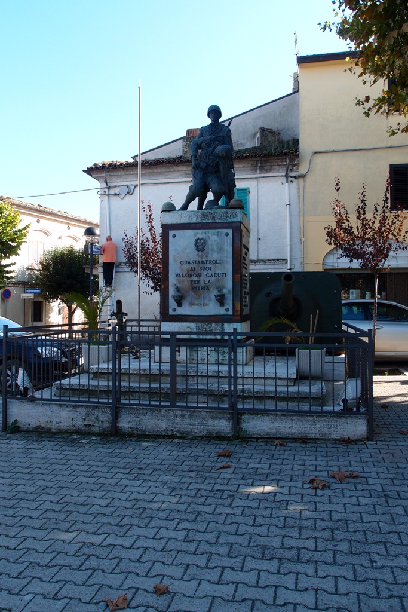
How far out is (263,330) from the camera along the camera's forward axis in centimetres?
826

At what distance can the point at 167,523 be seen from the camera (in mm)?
3764

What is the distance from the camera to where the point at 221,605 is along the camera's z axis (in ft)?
9.00

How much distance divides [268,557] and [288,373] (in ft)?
10.8

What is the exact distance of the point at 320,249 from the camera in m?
17.6

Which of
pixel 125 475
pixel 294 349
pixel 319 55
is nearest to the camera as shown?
pixel 125 475

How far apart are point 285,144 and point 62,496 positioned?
16174mm

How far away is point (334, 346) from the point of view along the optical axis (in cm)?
559

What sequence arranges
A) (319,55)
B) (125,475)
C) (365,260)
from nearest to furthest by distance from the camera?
(125,475)
(365,260)
(319,55)

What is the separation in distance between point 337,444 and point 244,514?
2.06 metres

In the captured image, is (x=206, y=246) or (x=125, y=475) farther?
(x=206, y=246)

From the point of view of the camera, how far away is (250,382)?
6.41 m

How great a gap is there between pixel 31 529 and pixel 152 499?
96cm

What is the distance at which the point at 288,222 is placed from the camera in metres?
17.7

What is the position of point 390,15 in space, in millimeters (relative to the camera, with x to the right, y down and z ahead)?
(2543, -3952, 6961)

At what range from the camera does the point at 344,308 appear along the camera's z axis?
1319 cm

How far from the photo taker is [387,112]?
27.2ft

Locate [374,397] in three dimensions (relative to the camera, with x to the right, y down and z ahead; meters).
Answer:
(2.84, 1.53, 8.52)

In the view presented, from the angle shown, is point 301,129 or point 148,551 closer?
point 148,551

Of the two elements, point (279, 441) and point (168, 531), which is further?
point (279, 441)

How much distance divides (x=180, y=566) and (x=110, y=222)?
17.2 metres

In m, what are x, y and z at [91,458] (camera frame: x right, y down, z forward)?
(-1.17, 1.58, 5.29)

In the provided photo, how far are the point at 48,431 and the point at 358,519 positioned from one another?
4.02 m
